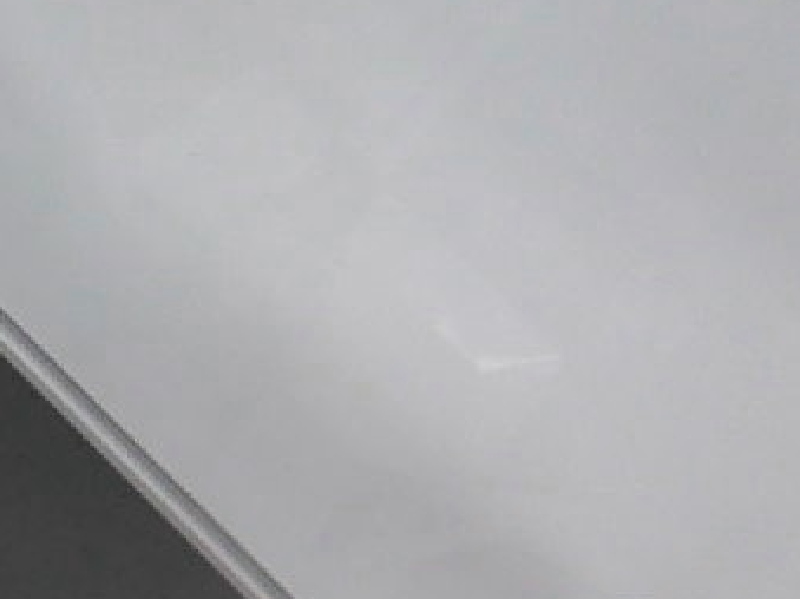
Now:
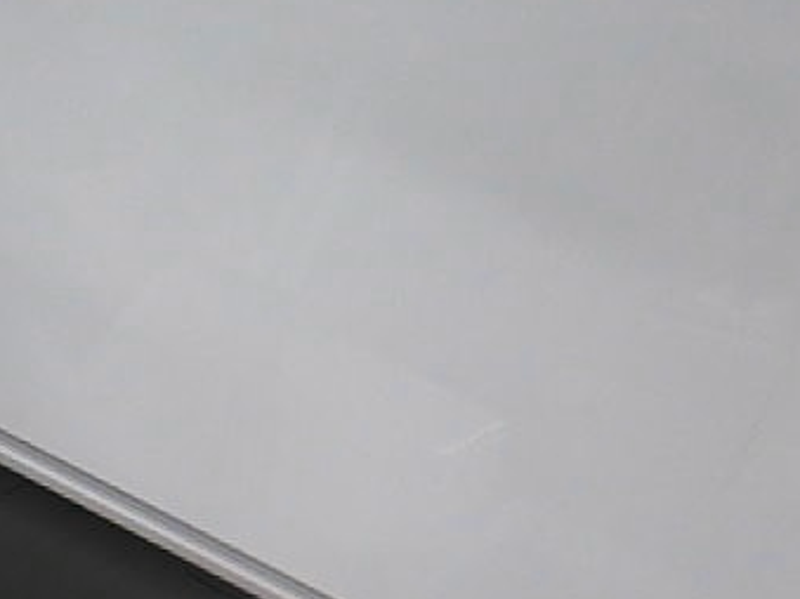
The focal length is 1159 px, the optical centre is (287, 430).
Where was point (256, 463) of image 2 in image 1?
[289, 474]
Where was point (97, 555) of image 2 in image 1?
hidden
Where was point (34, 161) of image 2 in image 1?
[128, 38]
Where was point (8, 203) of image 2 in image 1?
[83, 75]
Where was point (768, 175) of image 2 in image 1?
out of view
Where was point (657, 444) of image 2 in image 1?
out of view
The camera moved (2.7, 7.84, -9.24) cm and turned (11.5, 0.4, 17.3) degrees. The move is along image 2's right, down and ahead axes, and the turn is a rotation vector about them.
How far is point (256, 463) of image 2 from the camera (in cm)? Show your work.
Same point in image 1: (289, 474)
Lens distortion: small
Without the rotation = (289, 474) rotated by (-11.5, -0.4, -17.3) degrees = (330, 707)
Disparity in y = 707 - 463 = 244 px
Pixels from centre = 707 - 430 = 277 px
Depth = (focal length * move down - pixels from centre * move ahead) / disparity = (1159 * 7.84 - 277 * (-9.24)) / 244 = (9086.56 - (-2559.48)) / 244 = 11646.04 / 244 = 47.7 cm
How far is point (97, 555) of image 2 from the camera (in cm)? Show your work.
Same point in image 1: hidden, so can't triangulate
Depth: about 123.0 cm
